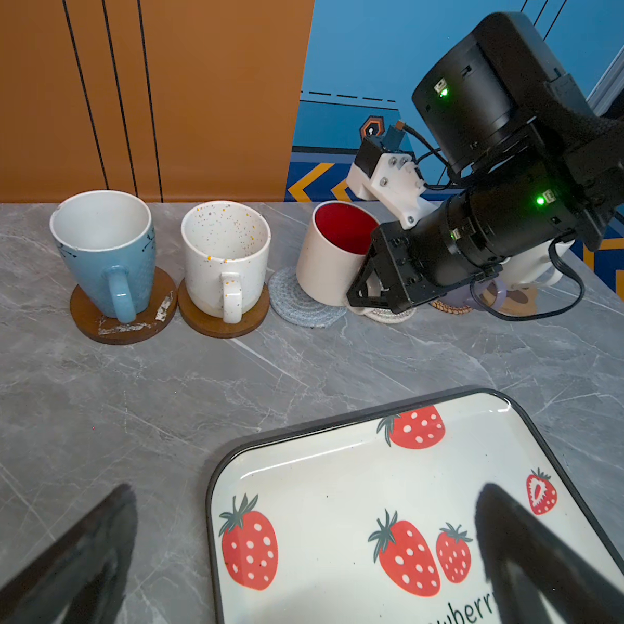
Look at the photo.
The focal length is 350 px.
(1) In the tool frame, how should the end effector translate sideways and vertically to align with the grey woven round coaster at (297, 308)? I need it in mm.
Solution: The sideways and vertical offset from the gripper's axis to the grey woven round coaster at (297, 308) is 9 mm to the left and 115 mm down.
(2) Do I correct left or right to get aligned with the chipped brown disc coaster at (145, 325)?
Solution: Left, as far as I can tell.
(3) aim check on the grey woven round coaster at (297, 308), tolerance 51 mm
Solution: Nope.
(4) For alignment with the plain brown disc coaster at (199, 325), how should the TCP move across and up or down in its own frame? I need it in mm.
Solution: To line the gripper up with the plain brown disc coaster at (199, 325) in its own frame, it should move 117 mm to the left and 107 mm down.
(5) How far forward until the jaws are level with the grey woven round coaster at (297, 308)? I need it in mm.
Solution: Around 336 mm forward.
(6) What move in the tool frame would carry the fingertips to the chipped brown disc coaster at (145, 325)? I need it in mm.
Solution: It's 171 mm to the left, 100 mm down and 271 mm forward in the gripper's frame.
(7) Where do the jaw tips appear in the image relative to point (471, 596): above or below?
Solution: The jaw tips appear above point (471, 596) in the image.
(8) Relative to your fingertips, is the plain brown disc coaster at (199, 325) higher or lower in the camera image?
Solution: The plain brown disc coaster at (199, 325) is higher in the camera image.
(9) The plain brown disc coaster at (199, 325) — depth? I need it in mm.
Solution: 394 mm from the camera.
